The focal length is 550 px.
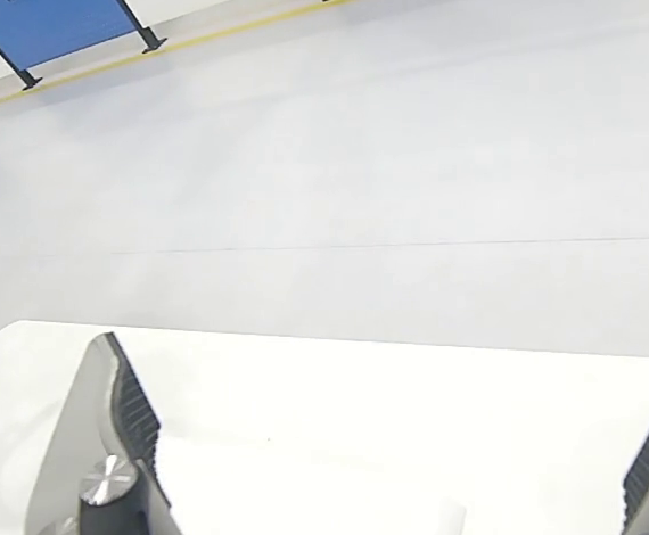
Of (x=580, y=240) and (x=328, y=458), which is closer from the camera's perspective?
(x=328, y=458)

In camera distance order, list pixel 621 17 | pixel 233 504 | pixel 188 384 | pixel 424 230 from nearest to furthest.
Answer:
pixel 233 504 < pixel 188 384 < pixel 424 230 < pixel 621 17

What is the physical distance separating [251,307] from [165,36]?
2.77m

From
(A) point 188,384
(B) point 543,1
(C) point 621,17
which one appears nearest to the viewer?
(A) point 188,384

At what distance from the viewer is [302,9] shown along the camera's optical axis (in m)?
3.14

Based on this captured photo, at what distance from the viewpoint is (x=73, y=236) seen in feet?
7.84

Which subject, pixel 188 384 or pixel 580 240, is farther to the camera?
pixel 580 240

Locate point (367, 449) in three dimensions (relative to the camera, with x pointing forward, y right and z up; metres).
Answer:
(0.403, 0.036, -0.137)

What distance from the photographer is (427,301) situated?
1.35 metres

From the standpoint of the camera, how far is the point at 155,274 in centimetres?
192.1

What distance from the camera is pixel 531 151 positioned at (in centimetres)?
153.1

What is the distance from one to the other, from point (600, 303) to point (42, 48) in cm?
419.6

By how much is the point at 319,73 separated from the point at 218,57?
952 mm

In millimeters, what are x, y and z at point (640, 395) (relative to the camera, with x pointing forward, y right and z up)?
(336, 210, -84)

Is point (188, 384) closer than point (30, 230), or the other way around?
point (188, 384)

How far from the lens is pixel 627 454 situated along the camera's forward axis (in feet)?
1.04

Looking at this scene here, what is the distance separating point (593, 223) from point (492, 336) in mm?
375

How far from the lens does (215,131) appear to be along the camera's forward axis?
2.51 meters

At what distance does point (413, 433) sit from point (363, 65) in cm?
217.0

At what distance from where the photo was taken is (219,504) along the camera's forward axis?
405 mm

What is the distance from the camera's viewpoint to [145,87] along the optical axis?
11.008ft

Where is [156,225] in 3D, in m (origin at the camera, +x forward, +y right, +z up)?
(2.153, -0.608, 0.150)

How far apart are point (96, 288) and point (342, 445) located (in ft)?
5.89
